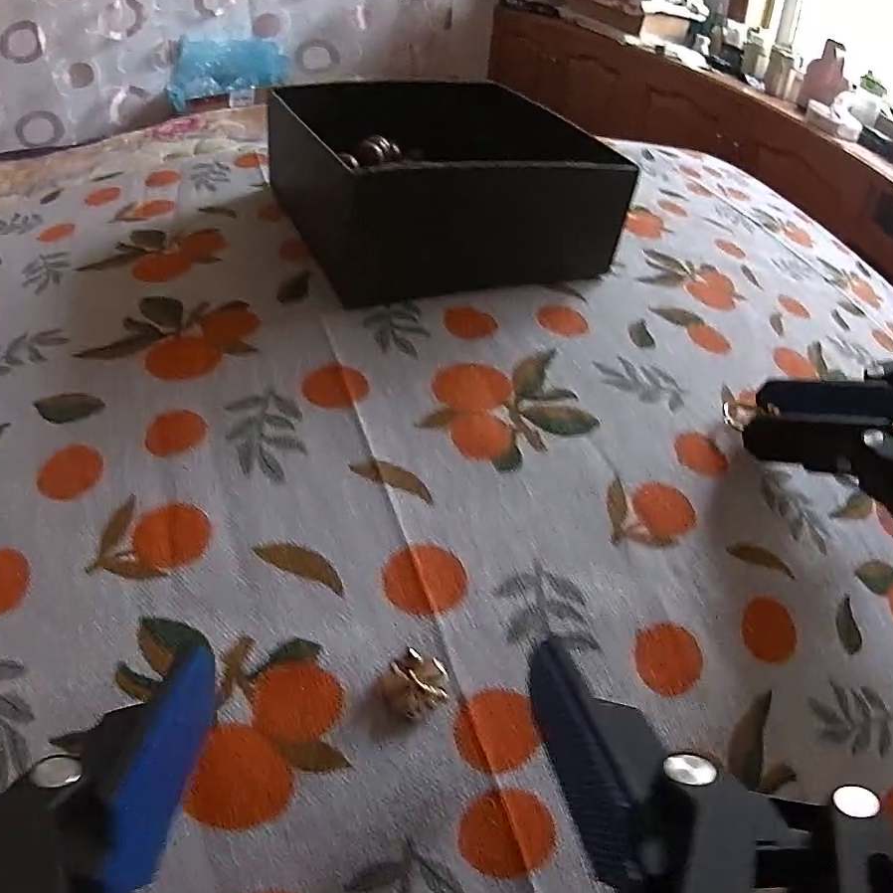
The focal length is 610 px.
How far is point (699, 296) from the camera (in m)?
0.25
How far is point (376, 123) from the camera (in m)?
0.27
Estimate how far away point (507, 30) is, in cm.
167.2
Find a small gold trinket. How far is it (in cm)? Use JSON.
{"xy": [415, 682], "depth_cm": 13.1}
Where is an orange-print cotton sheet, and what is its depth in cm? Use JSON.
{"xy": [84, 427], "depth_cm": 17.8}
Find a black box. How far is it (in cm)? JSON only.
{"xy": [514, 198], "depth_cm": 20.1}
